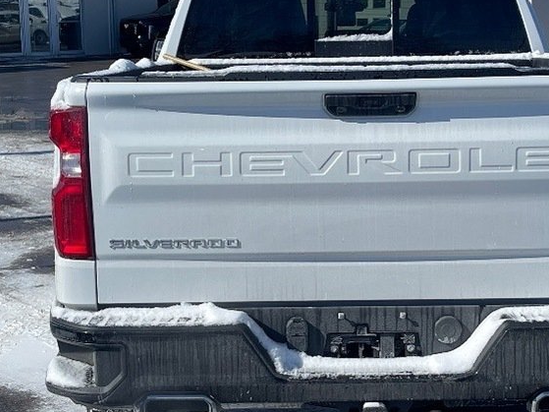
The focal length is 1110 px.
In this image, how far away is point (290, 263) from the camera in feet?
12.4

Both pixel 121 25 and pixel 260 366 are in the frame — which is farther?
pixel 121 25

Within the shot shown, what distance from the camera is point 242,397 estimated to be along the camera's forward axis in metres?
3.77

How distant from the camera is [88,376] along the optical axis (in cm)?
385

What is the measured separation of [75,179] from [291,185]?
0.73 m

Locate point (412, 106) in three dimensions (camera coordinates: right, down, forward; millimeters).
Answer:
(460, -329, 3669)

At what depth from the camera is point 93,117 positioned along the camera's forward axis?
3.71 meters

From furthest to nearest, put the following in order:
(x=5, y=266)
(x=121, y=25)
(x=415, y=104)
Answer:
(x=121, y=25) > (x=5, y=266) > (x=415, y=104)

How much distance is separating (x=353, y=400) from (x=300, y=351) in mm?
245

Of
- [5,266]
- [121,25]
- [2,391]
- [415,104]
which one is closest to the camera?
[415,104]

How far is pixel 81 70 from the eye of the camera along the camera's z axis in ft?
97.2

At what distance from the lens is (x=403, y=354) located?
3.82 metres

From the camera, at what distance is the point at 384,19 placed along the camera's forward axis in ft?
18.7

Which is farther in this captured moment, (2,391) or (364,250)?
(2,391)

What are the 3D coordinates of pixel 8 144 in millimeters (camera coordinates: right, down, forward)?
(-3566, -832, 15012)

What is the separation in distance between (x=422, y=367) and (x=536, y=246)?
56 cm

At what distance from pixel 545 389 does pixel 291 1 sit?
8.55 feet

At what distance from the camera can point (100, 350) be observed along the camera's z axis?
12.4 feet

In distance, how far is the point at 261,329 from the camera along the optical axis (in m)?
3.81

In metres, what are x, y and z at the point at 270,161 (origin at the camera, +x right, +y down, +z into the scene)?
(-0.01, -0.15, 3.69)

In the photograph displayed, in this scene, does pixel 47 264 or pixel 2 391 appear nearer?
pixel 2 391

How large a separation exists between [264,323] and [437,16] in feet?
7.95

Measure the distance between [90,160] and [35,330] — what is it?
10.3ft
